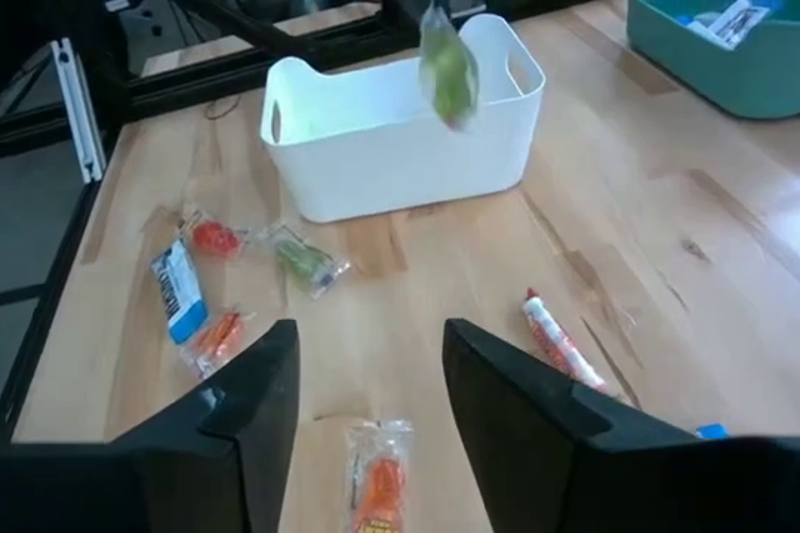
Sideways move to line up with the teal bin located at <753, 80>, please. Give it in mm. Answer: Looks like 283 mm to the right.
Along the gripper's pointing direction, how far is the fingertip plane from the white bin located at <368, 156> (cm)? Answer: About 23.5 cm along the axis.
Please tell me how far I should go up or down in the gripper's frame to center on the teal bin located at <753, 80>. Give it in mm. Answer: You'd move 57 mm up.
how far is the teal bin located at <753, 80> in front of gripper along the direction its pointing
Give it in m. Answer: 0.266 m ahead.
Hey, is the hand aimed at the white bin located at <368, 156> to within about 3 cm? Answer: Yes.
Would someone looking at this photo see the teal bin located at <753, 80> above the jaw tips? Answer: Yes.
